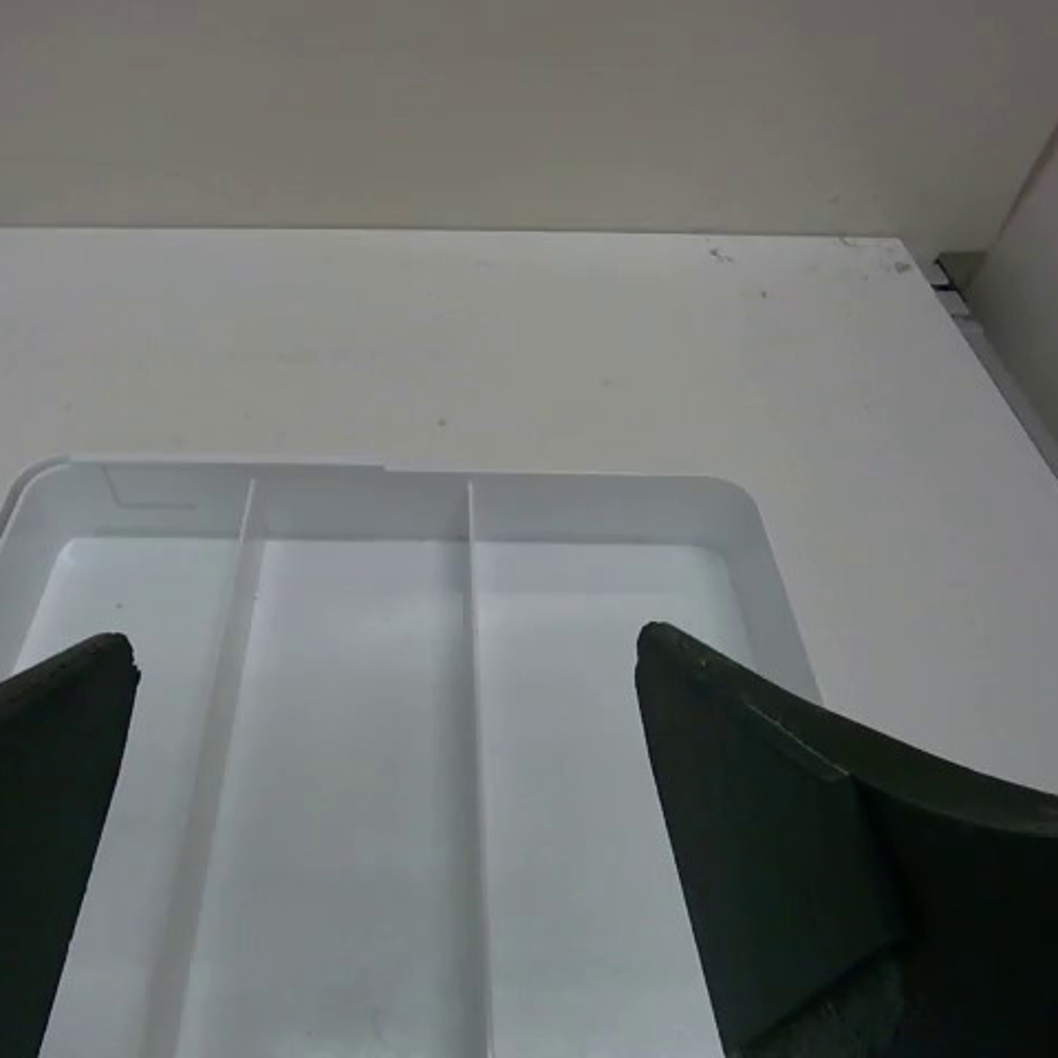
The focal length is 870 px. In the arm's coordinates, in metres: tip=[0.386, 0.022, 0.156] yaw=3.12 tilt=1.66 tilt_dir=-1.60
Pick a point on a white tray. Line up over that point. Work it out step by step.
White tray: pixel (382, 843)
Spot straight below the gripper: (404, 938)
Error right in the image ≈ -0.007 m
Error up in the image ≈ 0.027 m
Image right, in the arm's axes = (cos(yaw), sin(yaw)) = (cos(3.12), sin(3.12)) = (-1.000, 0.022)
Image up, in the arm's axes = (-sin(yaw), cos(yaw)) = (-0.022, -1.000)
Move = error right × image right + error up × image up = -0.007 × (-1.000, 0.022) + 0.027 × (-0.022, -1.000) = (0.006, -0.027) m
Target = tip + move = (0.386, 0.022) + (0.006, -0.027) = (0.392, -0.005) m
Length of the move = √(0.006² + (-0.027)²) = 0.028 m
Already lined up (within 0.02 m)? 0.028 ≥ 0.02, so no
